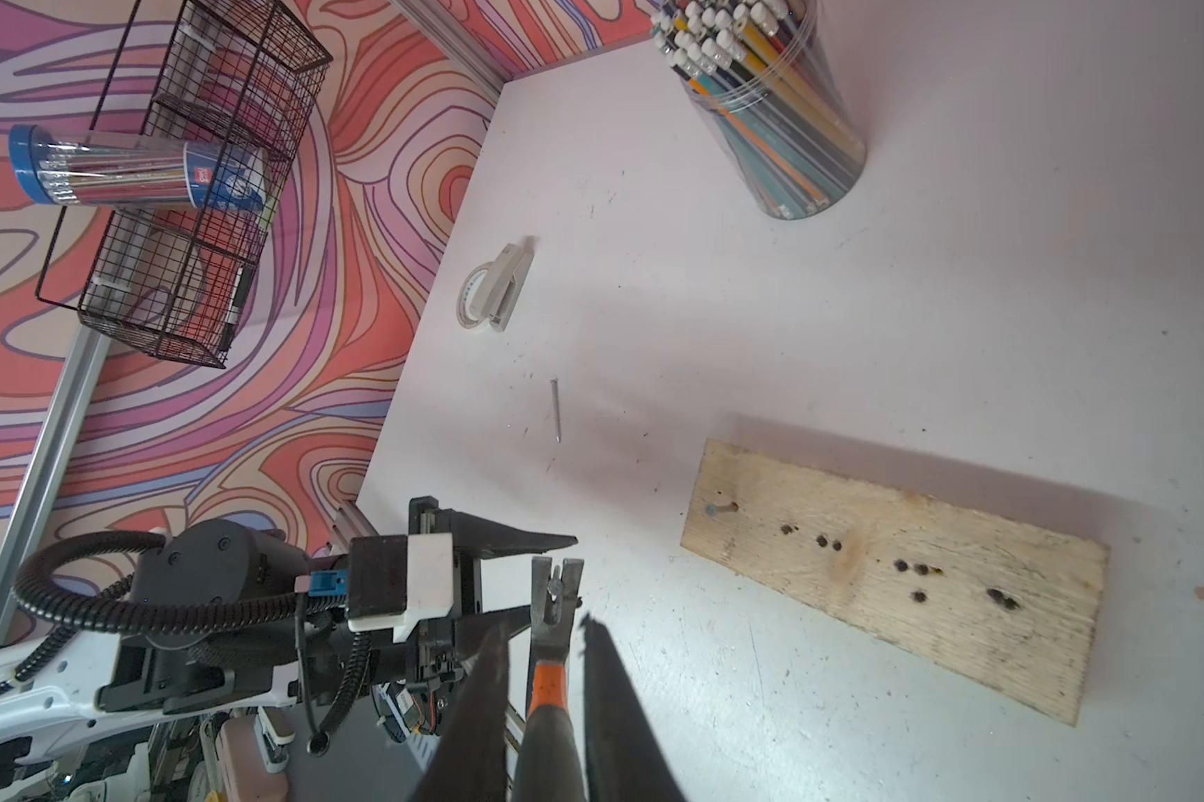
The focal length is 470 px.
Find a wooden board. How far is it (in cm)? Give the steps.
Position in the image: (975, 588)
Edge pixels: (876, 635), (915, 494)
Size in pixels = √((915 - 876)² + (635 - 494)²) = 146 px
Actual size ≈ 7.8 cm
Distance = focal length · actual size / size in pixels = 470 · 7.8 / 146 = 25.1 cm
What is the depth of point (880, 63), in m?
0.379
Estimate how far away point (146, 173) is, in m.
0.466
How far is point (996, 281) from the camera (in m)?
0.296
